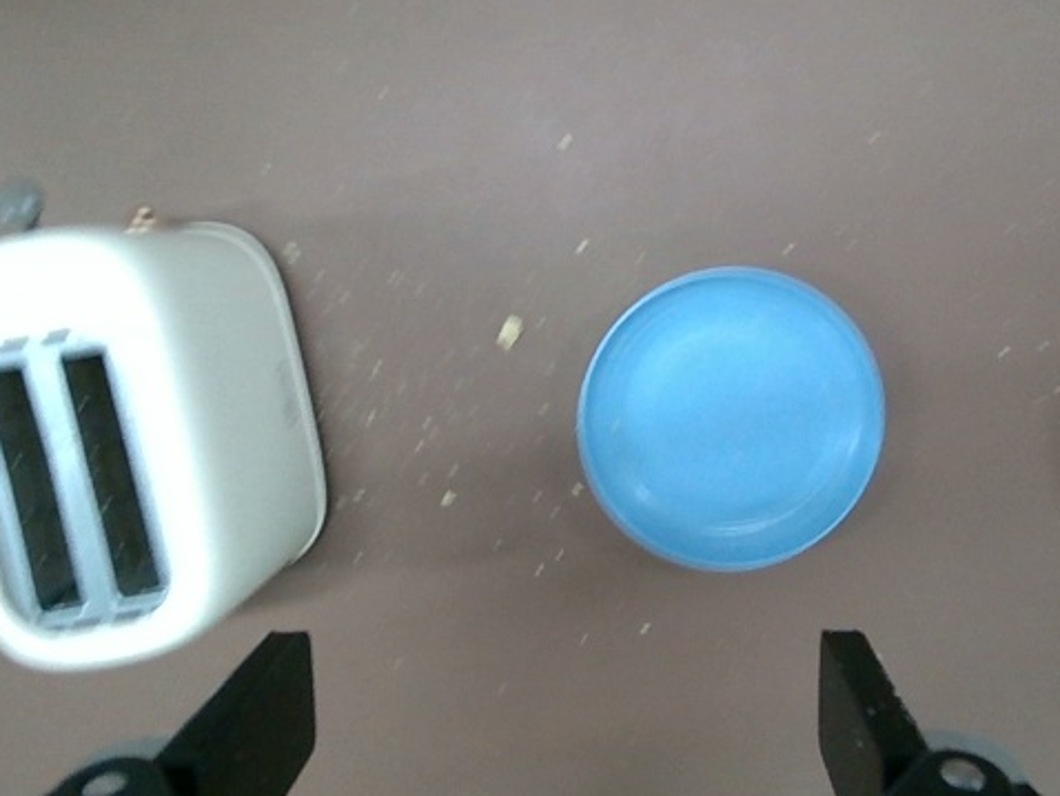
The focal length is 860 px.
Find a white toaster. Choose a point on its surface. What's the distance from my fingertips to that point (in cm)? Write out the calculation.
Where the fingertips would meet: at (570, 649), depth ≈ 16.4 cm
White toaster: at (111, 380), depth ≈ 43.8 cm
Ahead = object depth − fingertip depth = 43.8 − 16.4 = 27.4 cm
Right of the fingertips ≈ -25.3 cm
Down from the fingertips ≈ -3.4 cm
Total distance = √(ahead² + right² + down²) = √(27.4² + (-25.3)² + (-3.4)²) = 37.4 cm
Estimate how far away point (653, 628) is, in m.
0.599
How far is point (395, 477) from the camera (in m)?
0.590
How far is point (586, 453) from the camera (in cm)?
55.7
